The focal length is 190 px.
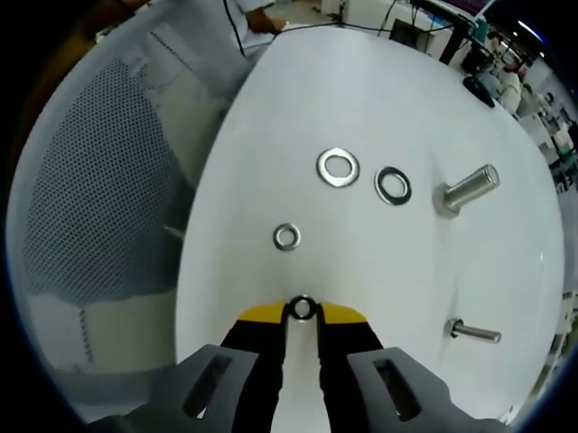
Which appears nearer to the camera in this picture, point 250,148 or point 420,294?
point 420,294

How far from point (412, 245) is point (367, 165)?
0.075 m

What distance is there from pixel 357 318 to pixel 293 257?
0.200 ft

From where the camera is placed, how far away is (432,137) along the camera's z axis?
0.160 m

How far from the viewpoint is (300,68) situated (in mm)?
187

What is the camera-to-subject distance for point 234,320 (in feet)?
0.386

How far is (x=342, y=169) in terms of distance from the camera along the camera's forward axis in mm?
146

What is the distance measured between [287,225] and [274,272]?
0.035 meters

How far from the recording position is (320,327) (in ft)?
0.277

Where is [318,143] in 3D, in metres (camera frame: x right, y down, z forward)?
(0.019, -0.065, 0.153)

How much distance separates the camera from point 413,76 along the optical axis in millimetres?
196

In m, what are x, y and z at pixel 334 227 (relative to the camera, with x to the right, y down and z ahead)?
(0.028, 0.005, 0.134)

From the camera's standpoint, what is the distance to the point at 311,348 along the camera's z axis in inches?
4.41

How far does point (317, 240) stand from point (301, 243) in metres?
0.011

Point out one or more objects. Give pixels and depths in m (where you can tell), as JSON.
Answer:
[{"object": "small bolt", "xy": [475, 334]}, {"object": "table", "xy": [297, 90], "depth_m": 0.173}]

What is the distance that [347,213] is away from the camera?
13.7 centimetres
